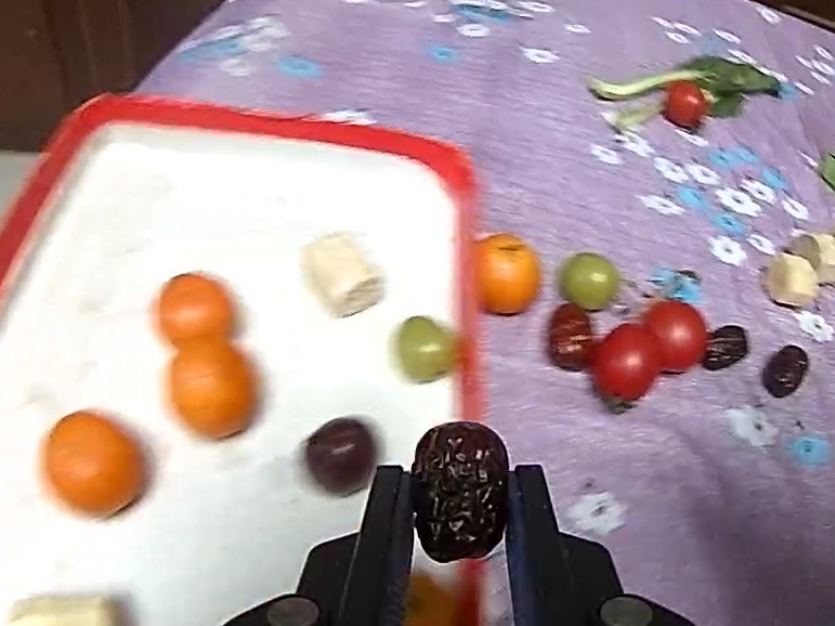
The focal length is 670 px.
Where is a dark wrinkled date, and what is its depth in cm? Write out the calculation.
Position in the image: (462, 458)
Opposite edges: (459, 421), (463, 558)
Size in pixels = √((463 − 459)² + (558 − 421)²) = 137 px
True size ≈ 2.6 cm
Depth = focal length × true size ÷ size in pixels = 670 × 2.6 ÷ 137 = 12.7 cm
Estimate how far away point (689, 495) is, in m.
0.26
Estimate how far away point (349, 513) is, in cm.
22.7
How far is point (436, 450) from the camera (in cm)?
12.2
